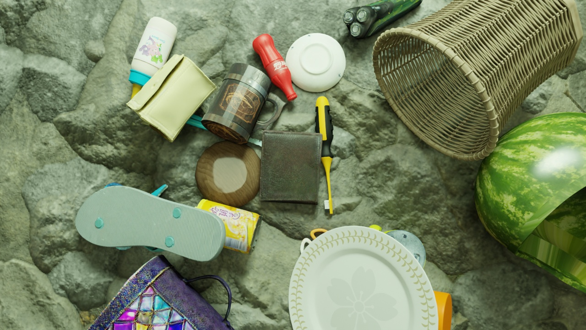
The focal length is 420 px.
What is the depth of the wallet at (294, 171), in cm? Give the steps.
Endpoints: (291, 131), (291, 202)
Actual size ≈ 11.6 cm
Apparent size = 202 - 131 = 71 px
Depth = focal length × actual size / apparent size = 420 × 11.6 / 71 = 68.6 cm
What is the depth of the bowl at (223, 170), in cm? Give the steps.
Endpoints: (228, 141), (228, 205)
Actual size ≈ 10.7 cm
Apparent size = 205 - 141 = 64 px
Depth = focal length × actual size / apparent size = 420 × 10.7 / 64 = 70.2 cm
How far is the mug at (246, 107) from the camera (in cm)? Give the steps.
Endpoints: (261, 71), (224, 139)
Actual size ≈ 12.7 cm
Apparent size = √((261 - 224)² + (139 - 71)²) = 77 px
Depth = focal length × actual size / apparent size = 420 × 12.7 / 77 = 69.3 cm
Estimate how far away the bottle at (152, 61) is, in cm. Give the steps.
Endpoints: (164, 19), (131, 98)
Actual size ≈ 14.5 cm
Apparent size = √((164 - 131)² + (98 - 19)²) = 86 px
Depth = focal length × actual size / apparent size = 420 × 14.5 / 86 = 70.8 cm
